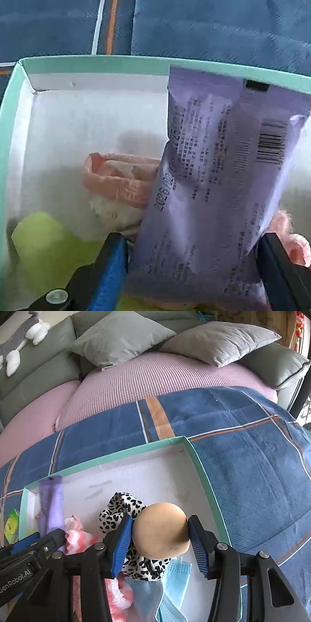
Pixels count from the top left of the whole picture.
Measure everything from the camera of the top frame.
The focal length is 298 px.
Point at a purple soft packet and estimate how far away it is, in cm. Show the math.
Location: (221, 180)
Endpoints: (154, 180), (277, 206)
Size in the image = sqrt((277 - 154)^2 + (206 - 180)^2) = 126 px
Actual size ≈ 4.9 cm
Depth = focal length * actual size / size in the image = 298 * 4.9 / 126 = 11.6 cm
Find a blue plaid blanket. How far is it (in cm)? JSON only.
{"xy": [192, 1], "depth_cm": 20.7}
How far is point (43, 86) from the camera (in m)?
0.151
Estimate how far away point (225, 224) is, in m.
0.110
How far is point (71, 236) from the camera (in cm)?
13.3
